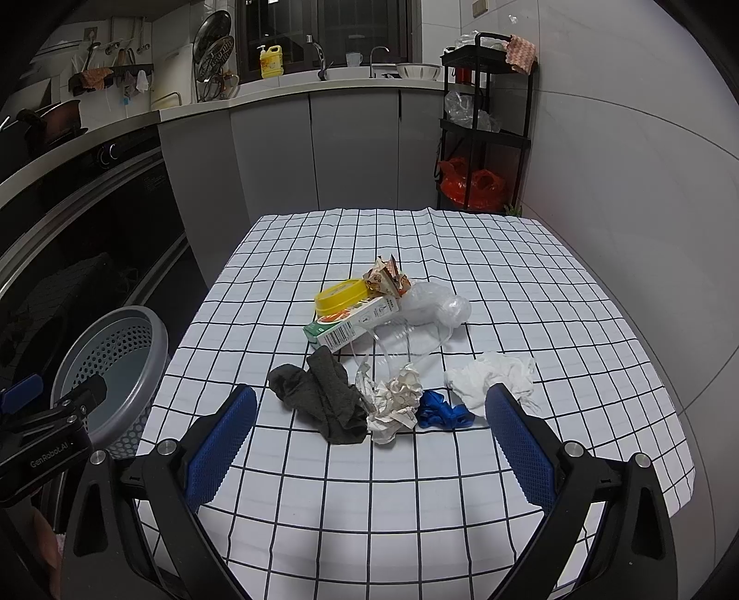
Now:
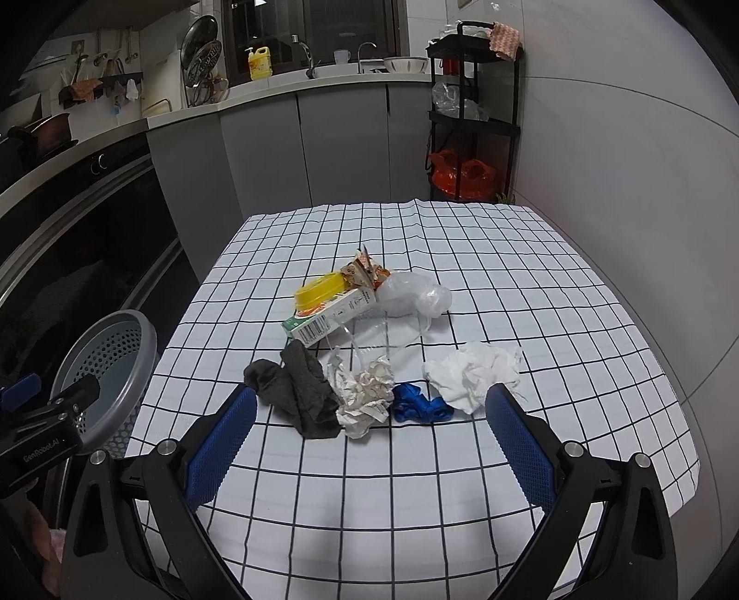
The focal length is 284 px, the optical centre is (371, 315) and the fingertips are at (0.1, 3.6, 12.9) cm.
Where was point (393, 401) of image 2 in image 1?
[418, 408]
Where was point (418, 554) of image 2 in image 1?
[439, 554]
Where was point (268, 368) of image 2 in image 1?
[294, 373]
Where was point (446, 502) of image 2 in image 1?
[468, 504]
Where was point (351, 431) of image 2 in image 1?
[379, 437]
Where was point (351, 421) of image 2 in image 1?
[381, 427]
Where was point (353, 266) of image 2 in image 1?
[379, 274]
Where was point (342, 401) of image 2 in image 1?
[373, 408]
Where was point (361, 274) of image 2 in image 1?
[388, 283]
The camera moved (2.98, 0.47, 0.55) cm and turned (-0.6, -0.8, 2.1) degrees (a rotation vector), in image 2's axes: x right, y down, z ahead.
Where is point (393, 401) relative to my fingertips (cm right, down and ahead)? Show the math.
In image 1: (418, 408)
Lens distortion: small
With the camera's turn undone = (418, 408) rotated by (0.6, 0.8, -2.1) degrees = (425, 403)
Disparity in x = 425 − 393 = 32 px
Pixels from centre = 425 − 371 = 54 px
Depth = (focal length × move right − pixels from centre × move ahead) / disparity = (284 × 2.98 − 54 × 0.55) / 32 = (846.32 − 29.7) / 32 = 816.62 / 32 = 25.5 cm
Right of the camera ≈ 2.0 cm
Down from the camera ≈ 8.0 cm
From the fingertips = (right, down, depth) − fingertips = (2.0, 8.0, 25.5) − (0.1, 3.6, 12.9) = (1.9, 4.4, 12.6) cm
If I closed now, would that point be between the fingertips? no
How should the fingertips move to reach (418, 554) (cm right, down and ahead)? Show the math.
In image 1: (439, 554)
Lens distortion: too large to triangulate
Estimated depth ≈ 15.4 cm
Right of the camera ≈ 3.5 cm
Down from the camera ≈ 17.9 cm
From the fingertips = (right, down, depth) − fingertips = (3.5, 17.9, 15.4) − (0.1, 3.6, 12.9) = (3.4, 14.3, 2.5) cm
If I closed now, would that point be between the fingertips? no
